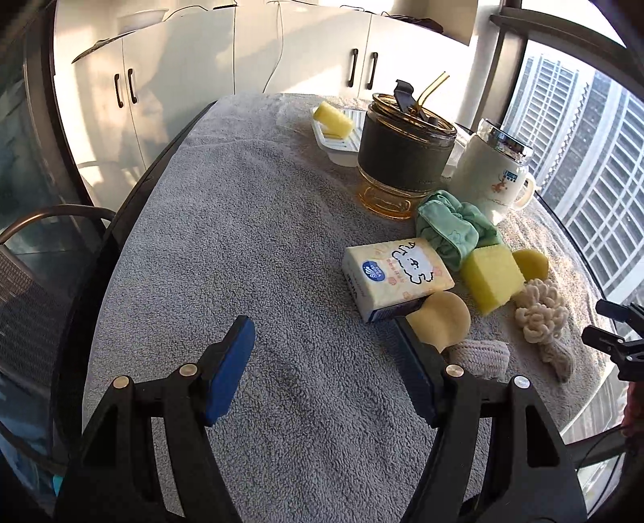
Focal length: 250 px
Give the pixel coordinates of a green cloth. [455, 231]
what is distance of the yellow sponge block at [492, 279] to the camera
Answer in cm. Depth: 17.4 centimeters.
Which is the far one, the round yellow sponge at [443, 320] or the spot at pixel [301, 52]? The spot at pixel [301, 52], I'd say.
What is the Euclidean distance between the spot at pixel [335, 462] and the spot at pixel [379, 360] in cm? They're about 7.4 centimeters apart.
Give the pixel coordinates of the tissue pack. [397, 278]
